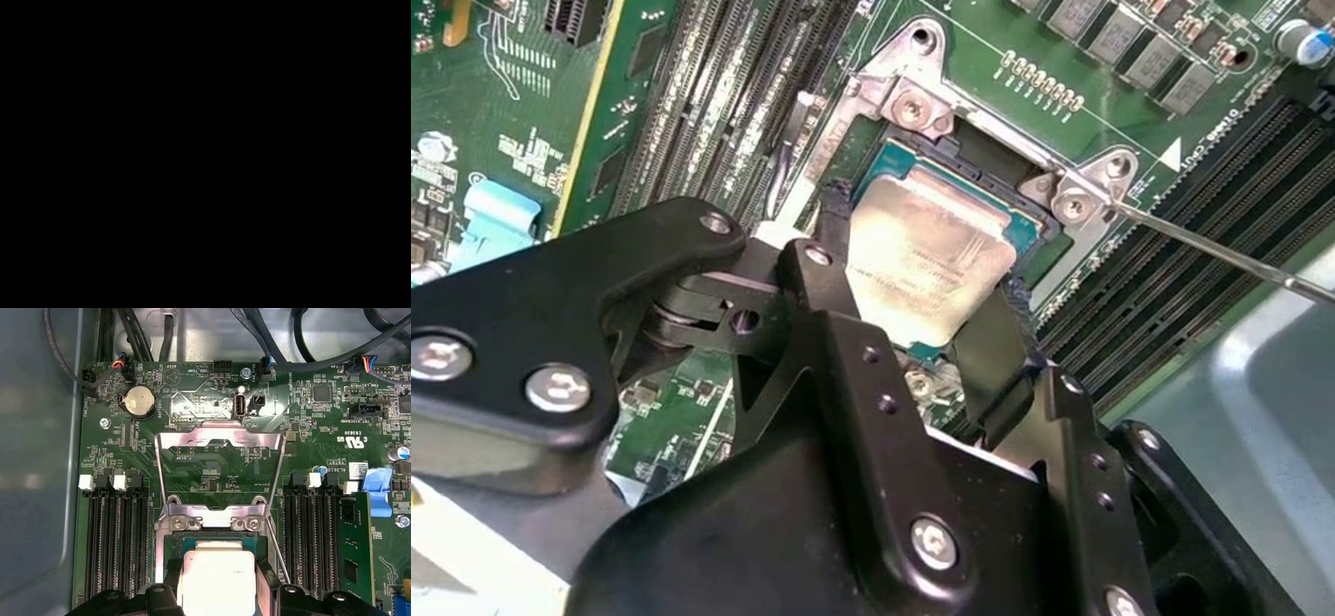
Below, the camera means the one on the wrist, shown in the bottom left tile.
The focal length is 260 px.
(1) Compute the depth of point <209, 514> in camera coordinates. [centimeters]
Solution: 15.7 cm
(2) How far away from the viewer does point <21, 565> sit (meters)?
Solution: 0.119 m
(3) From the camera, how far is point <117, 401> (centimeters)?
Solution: 17.1 cm
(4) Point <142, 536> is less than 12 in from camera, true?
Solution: yes
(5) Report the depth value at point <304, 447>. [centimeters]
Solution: 16.8 cm
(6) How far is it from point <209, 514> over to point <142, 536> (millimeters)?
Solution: 45 mm
